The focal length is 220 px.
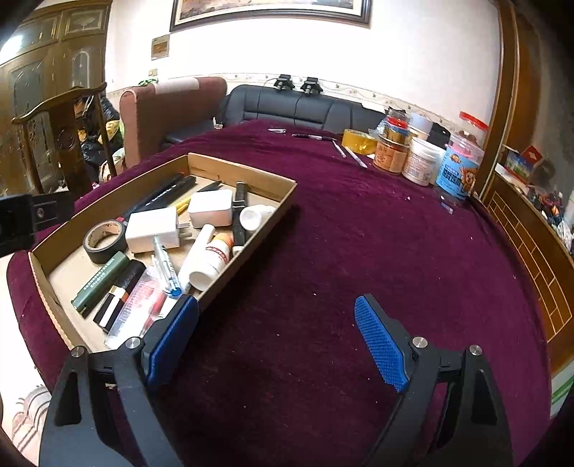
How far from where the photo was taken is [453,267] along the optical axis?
0.798 feet

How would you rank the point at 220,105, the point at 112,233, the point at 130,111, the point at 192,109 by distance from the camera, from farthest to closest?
the point at 220,105
the point at 192,109
the point at 130,111
the point at 112,233

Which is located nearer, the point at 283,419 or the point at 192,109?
the point at 283,419

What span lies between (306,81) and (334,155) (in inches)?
50.04

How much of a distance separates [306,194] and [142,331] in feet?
0.938

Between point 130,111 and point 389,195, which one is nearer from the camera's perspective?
point 389,195

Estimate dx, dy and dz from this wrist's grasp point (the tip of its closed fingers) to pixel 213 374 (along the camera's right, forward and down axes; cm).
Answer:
(-4.5, 0.2, 6.2)

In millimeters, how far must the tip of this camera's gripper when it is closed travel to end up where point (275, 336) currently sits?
54

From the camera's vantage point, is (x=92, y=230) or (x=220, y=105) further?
(x=220, y=105)

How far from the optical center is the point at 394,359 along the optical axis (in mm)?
63

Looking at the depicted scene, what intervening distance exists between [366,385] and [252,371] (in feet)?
0.290

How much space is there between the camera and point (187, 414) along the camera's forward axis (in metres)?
0.104

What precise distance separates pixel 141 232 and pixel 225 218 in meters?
0.094

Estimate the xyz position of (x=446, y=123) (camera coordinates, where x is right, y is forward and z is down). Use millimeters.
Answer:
(1334, 1171, -883)

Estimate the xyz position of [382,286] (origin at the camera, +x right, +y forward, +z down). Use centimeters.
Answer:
(11.3, 21.2, 5.4)

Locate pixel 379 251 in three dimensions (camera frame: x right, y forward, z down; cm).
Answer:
(12.9, 25.5, 1.9)

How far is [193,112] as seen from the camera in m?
1.360

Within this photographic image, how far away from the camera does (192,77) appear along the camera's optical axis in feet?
4.098

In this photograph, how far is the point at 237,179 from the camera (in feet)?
1.057

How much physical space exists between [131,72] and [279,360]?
10.190 feet

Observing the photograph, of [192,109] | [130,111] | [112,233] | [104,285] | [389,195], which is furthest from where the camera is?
[192,109]

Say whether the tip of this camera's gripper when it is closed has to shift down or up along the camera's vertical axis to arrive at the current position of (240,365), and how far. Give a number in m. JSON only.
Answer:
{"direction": "down", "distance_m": 0.058}

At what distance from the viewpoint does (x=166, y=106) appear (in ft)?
3.663

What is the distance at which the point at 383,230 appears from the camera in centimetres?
29.1

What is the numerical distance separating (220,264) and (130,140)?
4.537ft

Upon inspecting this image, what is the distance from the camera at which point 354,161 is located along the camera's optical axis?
501 millimetres

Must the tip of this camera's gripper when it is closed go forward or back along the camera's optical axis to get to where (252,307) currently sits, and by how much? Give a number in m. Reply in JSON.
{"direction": "forward", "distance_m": 0.052}
